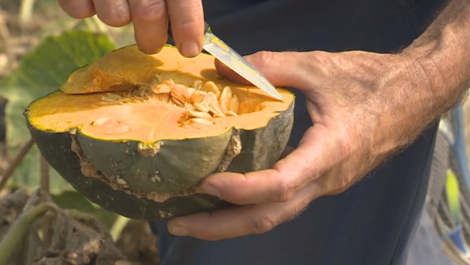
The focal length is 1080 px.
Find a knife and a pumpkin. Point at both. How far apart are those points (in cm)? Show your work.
Knife: at (234, 62), depth ≈ 72.9 cm
Pumpkin: at (156, 131), depth ≈ 69.0 cm
Offset in the image plane ≈ 6.8 cm
Depth offset = 72.9 - 69.0 = 3.9 cm
Straight-line distance = sqrt(offset in the image plane^2 + depth offset^2) = sqrt(6.8^2 + 3.9^2) = 7.8 cm
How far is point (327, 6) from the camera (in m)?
0.911
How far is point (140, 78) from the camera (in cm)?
76.8
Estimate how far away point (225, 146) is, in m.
0.692
